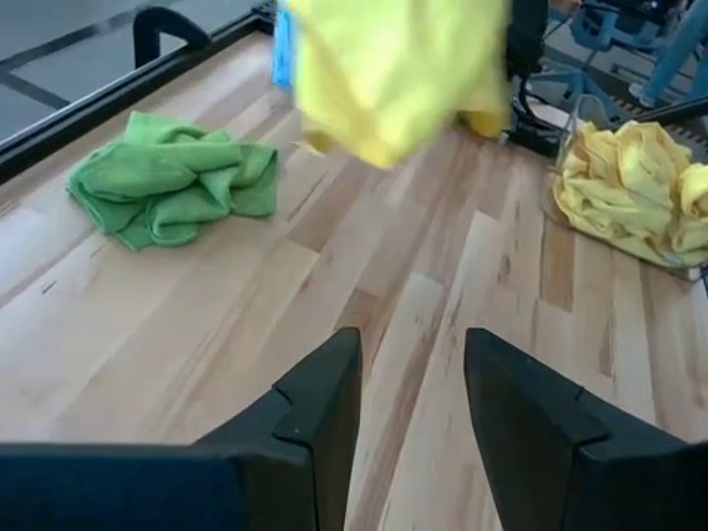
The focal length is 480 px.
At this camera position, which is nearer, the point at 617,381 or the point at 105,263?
the point at 105,263

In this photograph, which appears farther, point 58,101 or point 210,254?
point 58,101

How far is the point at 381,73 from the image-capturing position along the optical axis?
290 mm

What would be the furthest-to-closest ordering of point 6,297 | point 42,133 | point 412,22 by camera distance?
point 42,133 → point 6,297 → point 412,22

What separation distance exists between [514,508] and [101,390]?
0.332 m

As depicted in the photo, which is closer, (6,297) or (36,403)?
(36,403)

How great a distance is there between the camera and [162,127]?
46.6 centimetres

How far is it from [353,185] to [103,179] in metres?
0.259

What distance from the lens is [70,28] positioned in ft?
7.361

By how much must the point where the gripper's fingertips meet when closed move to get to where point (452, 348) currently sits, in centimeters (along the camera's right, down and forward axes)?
(7.5, 5.6, 32.4)

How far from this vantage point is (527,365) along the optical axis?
0.084 metres

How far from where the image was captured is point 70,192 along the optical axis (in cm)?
43.7

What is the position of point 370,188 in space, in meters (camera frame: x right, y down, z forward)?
(0.020, -0.090, 0.561)

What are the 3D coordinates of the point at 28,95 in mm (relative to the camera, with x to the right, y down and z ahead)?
(-1235, -647, 1861)

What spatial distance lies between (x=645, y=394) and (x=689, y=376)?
74 mm

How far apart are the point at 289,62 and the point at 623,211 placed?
460 millimetres

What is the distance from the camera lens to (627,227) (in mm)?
579

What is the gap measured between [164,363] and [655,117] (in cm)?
66.8

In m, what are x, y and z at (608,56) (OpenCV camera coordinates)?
(1.730, -1.418, 3.159)

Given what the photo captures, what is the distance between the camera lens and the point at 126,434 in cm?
32.2

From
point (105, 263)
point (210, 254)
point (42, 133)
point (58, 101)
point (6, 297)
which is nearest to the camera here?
point (6, 297)

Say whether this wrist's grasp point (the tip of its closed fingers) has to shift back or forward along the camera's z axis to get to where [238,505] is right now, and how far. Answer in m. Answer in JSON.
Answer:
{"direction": "back", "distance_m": 0.073}

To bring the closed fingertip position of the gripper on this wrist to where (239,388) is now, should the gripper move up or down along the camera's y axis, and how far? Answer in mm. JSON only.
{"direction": "down", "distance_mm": 72}

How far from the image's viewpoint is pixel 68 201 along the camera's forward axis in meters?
0.439

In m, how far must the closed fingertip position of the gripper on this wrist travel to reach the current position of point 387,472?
0.270

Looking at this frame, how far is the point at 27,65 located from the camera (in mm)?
1979

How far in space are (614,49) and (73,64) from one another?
317.3cm
